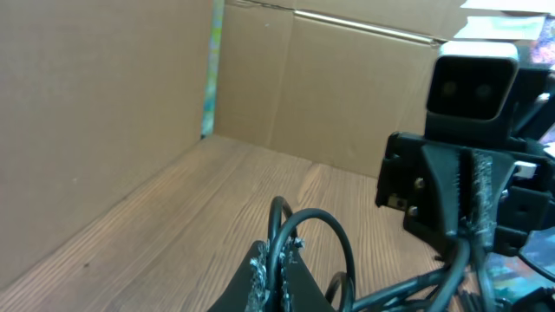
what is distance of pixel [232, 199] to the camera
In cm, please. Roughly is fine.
71 centimetres
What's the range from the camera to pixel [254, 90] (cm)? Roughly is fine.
92 centimetres
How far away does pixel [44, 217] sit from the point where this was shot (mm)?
462 millimetres
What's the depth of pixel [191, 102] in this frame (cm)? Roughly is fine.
83 centimetres
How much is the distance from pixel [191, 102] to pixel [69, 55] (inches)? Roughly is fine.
16 inches
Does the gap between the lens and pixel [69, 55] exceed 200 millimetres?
yes
